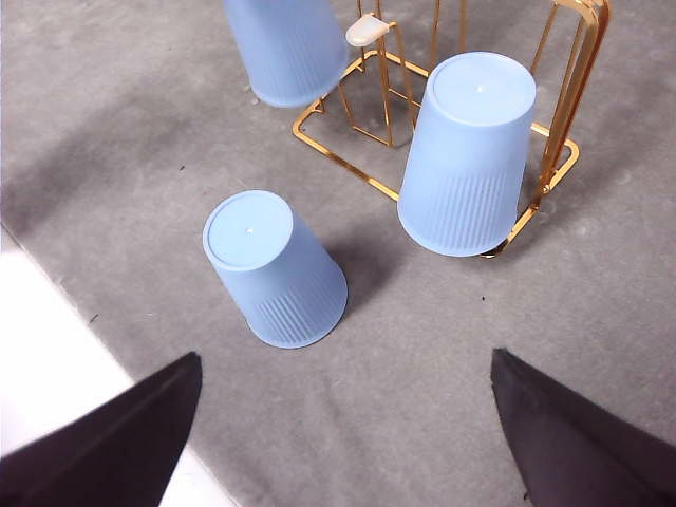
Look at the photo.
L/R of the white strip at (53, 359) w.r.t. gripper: Left
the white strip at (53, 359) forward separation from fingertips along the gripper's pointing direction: 0.224 m
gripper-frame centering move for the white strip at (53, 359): Left 0.236 m, then down 0.148 m
